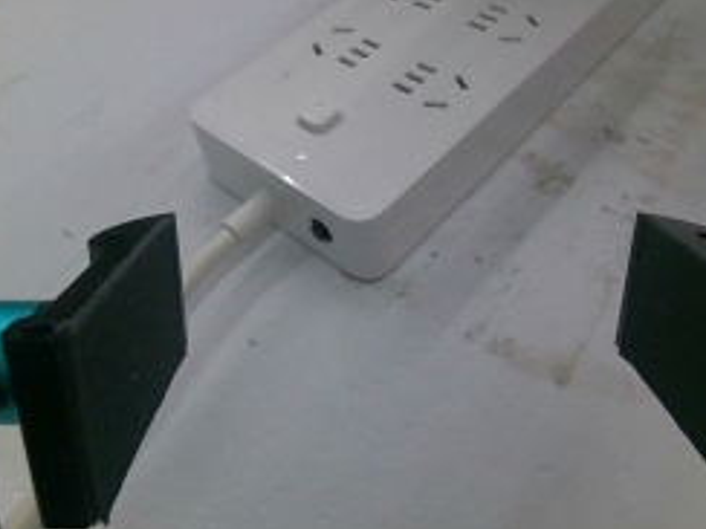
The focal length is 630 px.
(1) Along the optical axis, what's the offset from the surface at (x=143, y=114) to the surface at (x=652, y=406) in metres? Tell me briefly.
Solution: Just about -0.100 m.
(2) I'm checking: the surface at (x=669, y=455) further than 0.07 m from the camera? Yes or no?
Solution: yes
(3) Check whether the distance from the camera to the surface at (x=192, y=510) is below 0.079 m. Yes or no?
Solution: no
